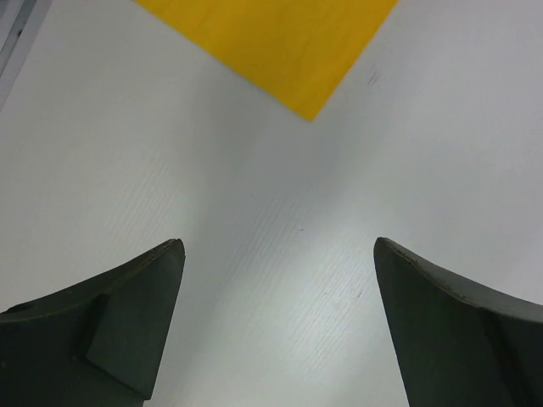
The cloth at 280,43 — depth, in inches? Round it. 11 in.
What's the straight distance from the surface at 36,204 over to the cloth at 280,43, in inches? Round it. 10 in.
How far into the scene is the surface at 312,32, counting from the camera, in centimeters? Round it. 28 cm.
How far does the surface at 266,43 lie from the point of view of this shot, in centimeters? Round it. 28 cm.
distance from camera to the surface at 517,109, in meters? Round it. 0.30 m.
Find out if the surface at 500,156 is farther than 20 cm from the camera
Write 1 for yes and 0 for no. 1
